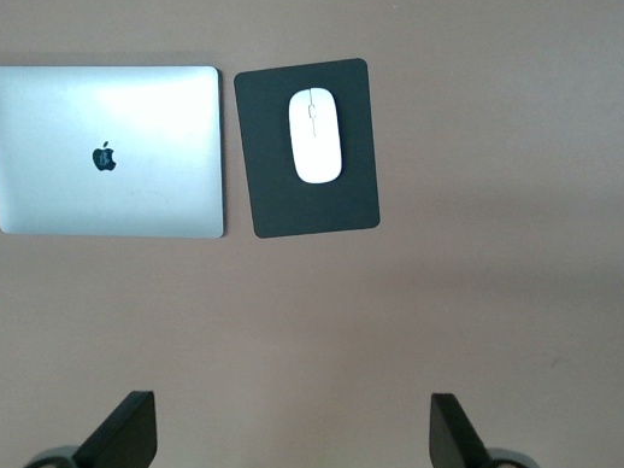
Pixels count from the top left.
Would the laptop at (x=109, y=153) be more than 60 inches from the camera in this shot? Nope
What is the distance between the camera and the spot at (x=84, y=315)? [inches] Approximately 25.5 inches.
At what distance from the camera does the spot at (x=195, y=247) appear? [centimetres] About 62.0 centimetres from the camera.
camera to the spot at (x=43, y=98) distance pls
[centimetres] Roughly 59.0 centimetres.
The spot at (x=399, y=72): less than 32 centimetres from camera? Nope
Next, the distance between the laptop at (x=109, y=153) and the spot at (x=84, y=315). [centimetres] About 22.7 centimetres, straight-line.
